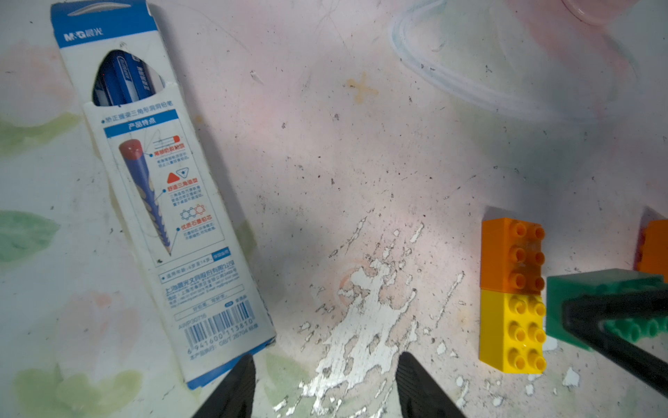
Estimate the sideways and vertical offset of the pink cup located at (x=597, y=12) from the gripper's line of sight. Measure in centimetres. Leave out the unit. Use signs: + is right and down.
[24.7, -15.2]
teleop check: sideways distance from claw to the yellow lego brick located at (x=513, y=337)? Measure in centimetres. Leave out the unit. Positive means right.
12.2
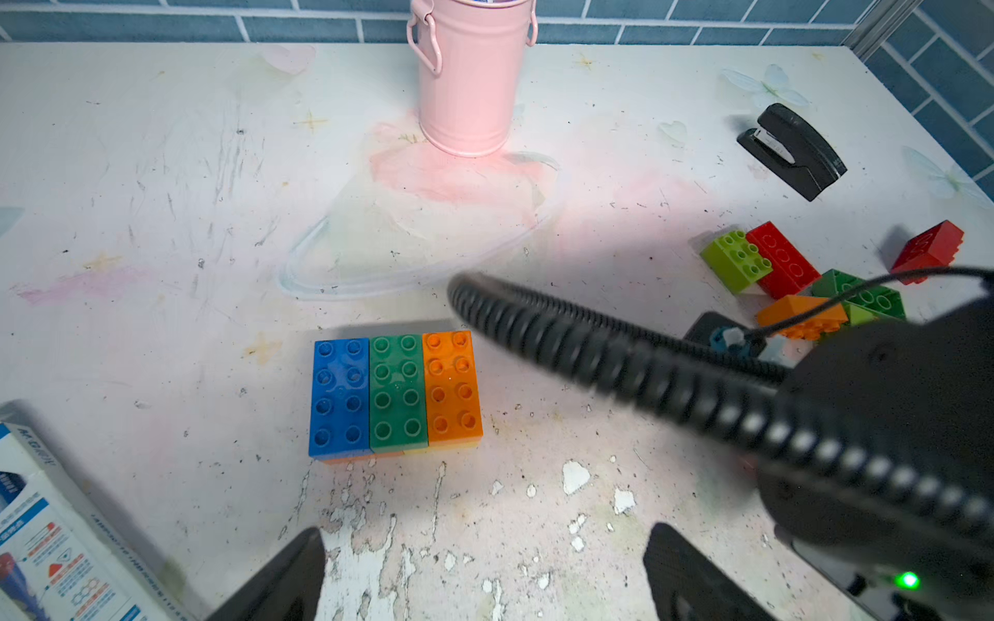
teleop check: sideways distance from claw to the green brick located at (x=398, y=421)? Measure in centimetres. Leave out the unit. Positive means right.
-5.0
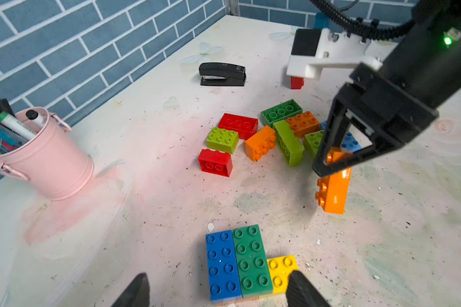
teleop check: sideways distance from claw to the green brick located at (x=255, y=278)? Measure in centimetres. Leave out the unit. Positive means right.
3.8
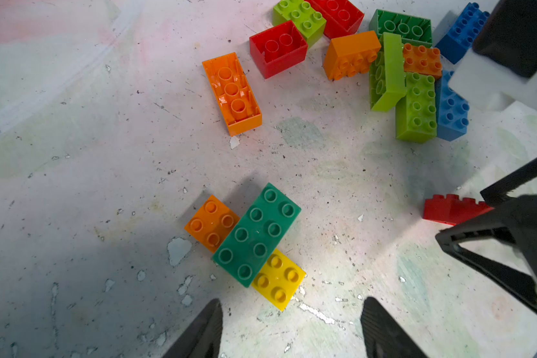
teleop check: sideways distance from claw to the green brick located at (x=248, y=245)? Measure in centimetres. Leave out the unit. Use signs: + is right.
-3.0
